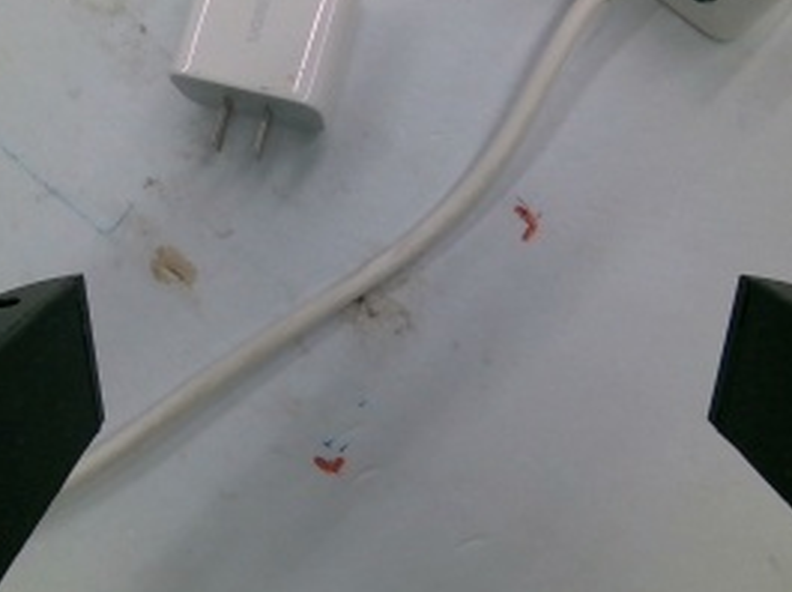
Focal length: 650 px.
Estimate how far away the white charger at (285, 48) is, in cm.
18.9
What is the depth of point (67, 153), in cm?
21.4
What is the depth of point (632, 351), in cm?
19.9
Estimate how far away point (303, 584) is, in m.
0.200
